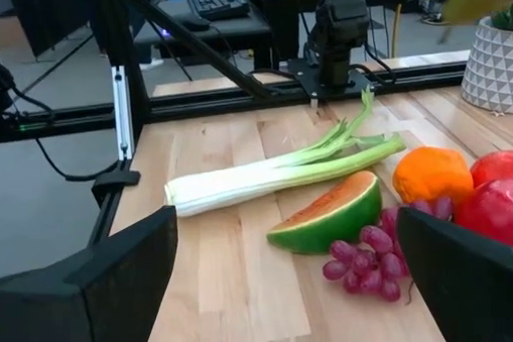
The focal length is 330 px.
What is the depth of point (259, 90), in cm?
57.2
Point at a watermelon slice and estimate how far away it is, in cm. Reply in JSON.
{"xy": [346, 210], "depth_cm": 31.3}
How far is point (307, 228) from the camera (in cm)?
31.2
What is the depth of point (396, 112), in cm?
55.2
